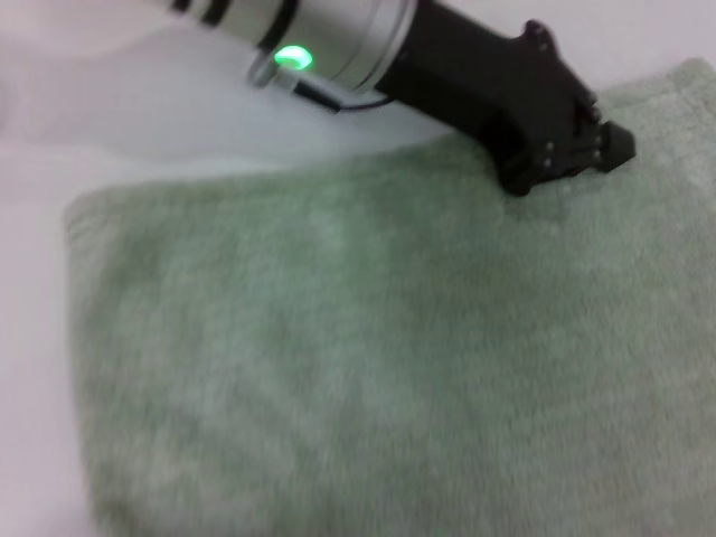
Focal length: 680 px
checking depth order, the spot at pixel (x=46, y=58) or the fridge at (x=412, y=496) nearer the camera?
fridge not visible

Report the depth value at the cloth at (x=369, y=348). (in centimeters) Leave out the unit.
30.8

